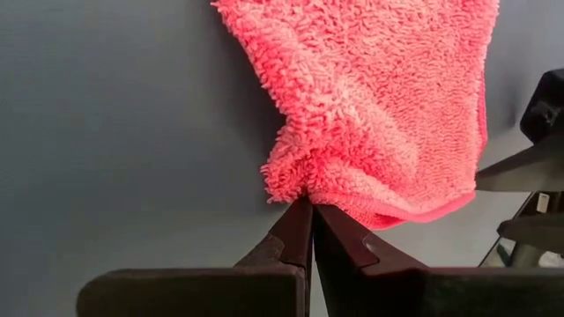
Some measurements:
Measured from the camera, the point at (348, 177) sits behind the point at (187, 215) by 2.2 centimeters.
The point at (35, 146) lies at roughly 7.0 centimeters from the camera.
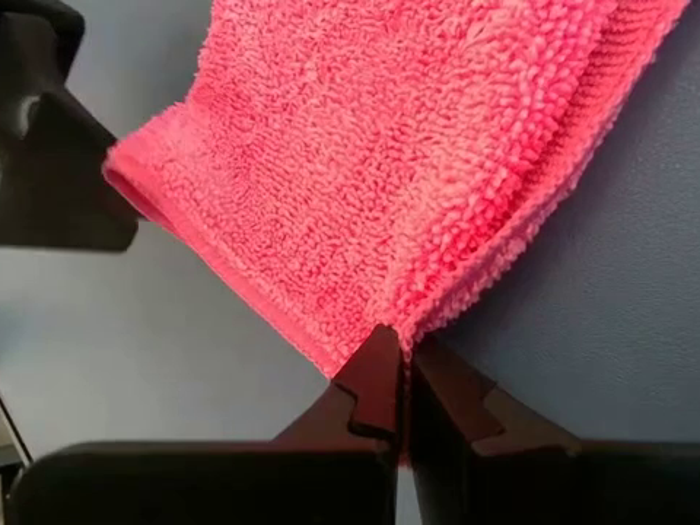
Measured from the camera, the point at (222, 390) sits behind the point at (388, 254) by 6.1 centimeters.
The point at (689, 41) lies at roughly 8.3 centimeters from the camera.
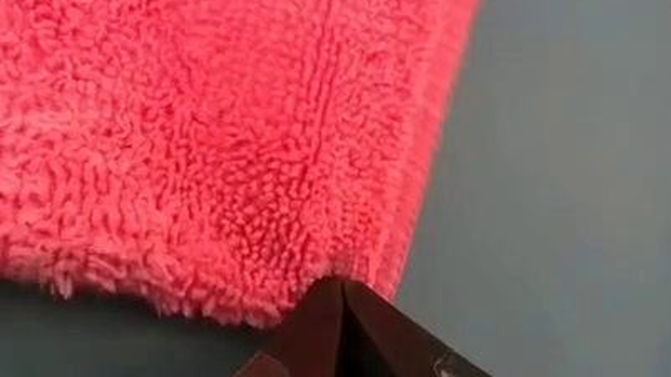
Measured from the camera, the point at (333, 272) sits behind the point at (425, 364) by 3.5 centimeters.
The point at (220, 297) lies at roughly 9.3 centimeters from the camera.
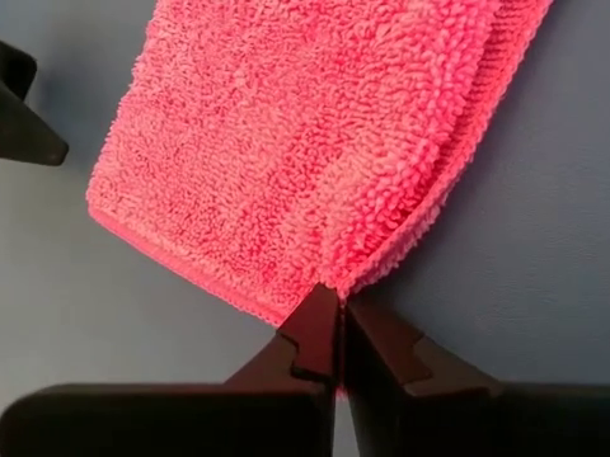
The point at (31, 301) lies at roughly 22.2 centimeters from the camera.
